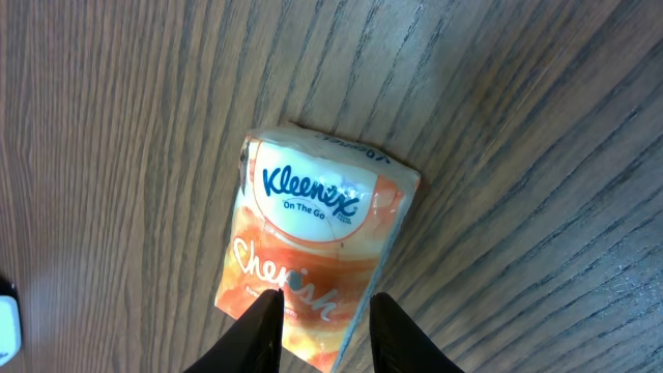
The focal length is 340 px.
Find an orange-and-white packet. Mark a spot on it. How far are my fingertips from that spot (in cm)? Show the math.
Where the fingertips would meet: at (327, 308), depth ≈ 9.5 cm
Orange-and-white packet: at (325, 193), depth ≈ 9.4 cm
Ahead = object depth - fingertip depth = 9.4 - 9.5 = -0.1 cm
Right of the fingertips ≈ -0.1 cm
Down from the fingertips ≈ -3.3 cm
Straight-line distance = √(ahead² + right² + down²) = √((-0.1)² + (-0.1)² + (-3.3)²) = 3.3 cm
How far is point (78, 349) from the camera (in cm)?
25.0
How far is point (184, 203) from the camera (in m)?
0.155
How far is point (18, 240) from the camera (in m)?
0.230
